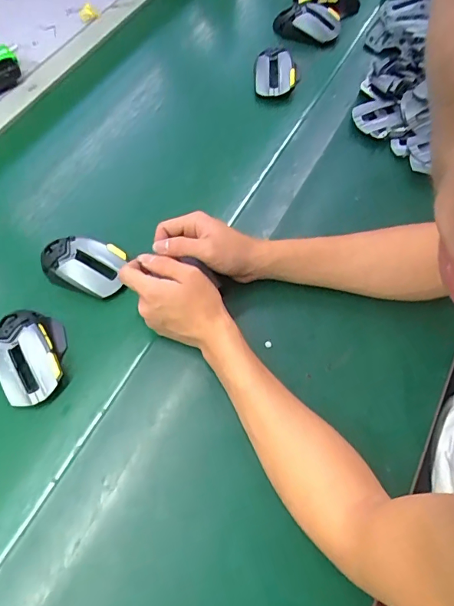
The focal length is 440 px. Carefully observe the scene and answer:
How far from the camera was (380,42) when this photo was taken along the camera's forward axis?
0.724 meters

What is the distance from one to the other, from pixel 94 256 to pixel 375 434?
36.4cm

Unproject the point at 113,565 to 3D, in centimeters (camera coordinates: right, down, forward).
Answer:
(-10.3, 24.0, 40.3)

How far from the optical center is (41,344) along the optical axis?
1.519 ft

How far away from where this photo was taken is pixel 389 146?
24.11 inches

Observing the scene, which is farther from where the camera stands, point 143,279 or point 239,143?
point 239,143

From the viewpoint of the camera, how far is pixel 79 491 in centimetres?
41.6

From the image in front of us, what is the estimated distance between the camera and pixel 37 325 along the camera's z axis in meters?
0.477

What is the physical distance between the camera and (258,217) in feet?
1.850

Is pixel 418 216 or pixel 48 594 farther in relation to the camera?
pixel 418 216

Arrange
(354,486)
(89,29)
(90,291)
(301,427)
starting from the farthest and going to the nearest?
(89,29), (90,291), (301,427), (354,486)

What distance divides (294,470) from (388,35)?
70.4 cm

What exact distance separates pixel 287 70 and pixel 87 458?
60.0 centimetres

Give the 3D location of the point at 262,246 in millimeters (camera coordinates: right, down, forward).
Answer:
(38, -60, 469)

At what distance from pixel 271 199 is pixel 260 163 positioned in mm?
645

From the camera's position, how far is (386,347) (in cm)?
48.2

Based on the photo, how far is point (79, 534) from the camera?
0.404 meters

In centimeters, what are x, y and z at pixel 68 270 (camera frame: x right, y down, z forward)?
(-18.2, -3.7, 50.7)

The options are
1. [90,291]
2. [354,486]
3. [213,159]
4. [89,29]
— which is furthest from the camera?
[213,159]

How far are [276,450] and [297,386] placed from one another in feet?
0.299

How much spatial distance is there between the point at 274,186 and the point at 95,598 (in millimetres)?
500

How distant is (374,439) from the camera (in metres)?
0.444

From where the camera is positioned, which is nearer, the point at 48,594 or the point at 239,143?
the point at 48,594
